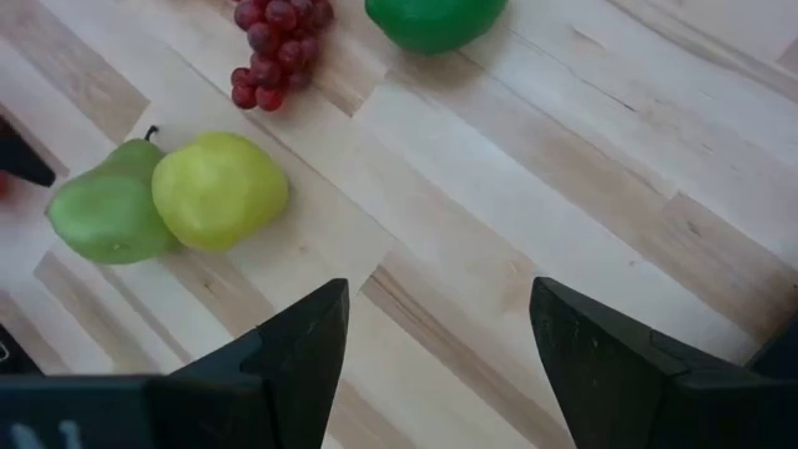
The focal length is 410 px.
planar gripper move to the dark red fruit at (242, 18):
Left by 4.5 inches, then up by 3.6 inches.
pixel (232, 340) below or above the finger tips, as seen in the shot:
Below.
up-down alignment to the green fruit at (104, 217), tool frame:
Down by 1.1 inches.
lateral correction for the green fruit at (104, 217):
Left by 7.9 inches.
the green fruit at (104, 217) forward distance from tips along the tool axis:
5.7 inches.
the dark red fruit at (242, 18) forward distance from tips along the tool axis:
7.4 inches.
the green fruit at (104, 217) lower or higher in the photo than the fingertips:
Higher.
